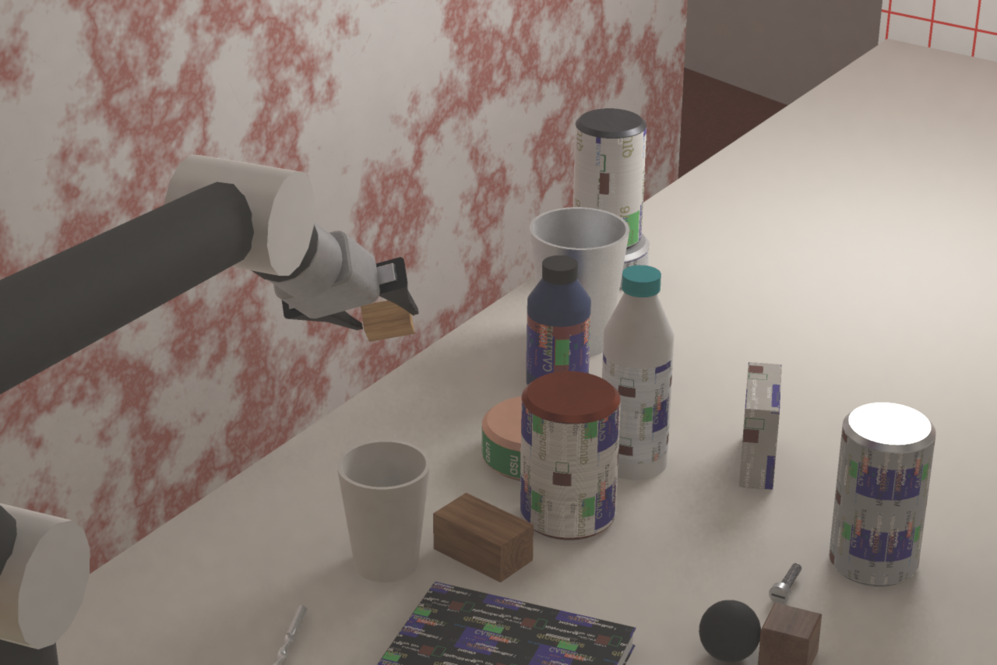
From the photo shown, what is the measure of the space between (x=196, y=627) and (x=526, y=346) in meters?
0.42

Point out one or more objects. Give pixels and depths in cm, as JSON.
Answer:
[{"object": "box", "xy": [760, 426], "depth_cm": 151.3}, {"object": "block", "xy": [385, 321], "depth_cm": 157.5}]

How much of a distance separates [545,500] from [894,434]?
26.4 cm

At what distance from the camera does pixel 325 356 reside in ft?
7.04

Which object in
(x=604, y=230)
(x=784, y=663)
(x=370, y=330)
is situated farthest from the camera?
(x=604, y=230)

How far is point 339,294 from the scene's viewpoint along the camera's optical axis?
1.46 m

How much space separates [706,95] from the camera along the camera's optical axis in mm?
4342

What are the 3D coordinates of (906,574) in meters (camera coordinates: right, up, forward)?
(0.298, -0.177, 1.423)

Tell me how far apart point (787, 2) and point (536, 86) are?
1969 mm

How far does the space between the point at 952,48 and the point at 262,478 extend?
1243 millimetres

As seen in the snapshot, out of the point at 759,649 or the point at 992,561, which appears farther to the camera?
the point at 992,561

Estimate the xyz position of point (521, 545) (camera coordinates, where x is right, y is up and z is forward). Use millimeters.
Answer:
(17, -157, 1434)

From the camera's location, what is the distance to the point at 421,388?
1.68 m

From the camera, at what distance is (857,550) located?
4.636ft

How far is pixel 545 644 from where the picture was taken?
1.34m

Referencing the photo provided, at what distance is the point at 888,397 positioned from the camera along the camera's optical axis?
166.9 centimetres

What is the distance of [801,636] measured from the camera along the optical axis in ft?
4.32

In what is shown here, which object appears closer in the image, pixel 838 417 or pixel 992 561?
pixel 992 561
